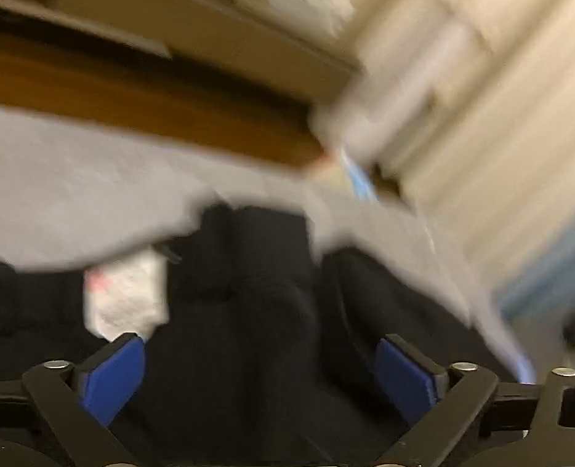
Is the spot at (148, 219) in excess of 0.18 m from the lens? -> Yes
Check whether the distance from the camera to the spot at (152, 72) is below 0.6 m. -> No
Tell me the distance between the spot at (148, 219) and the spot at (508, 63). -> Looks like 2.03 m.
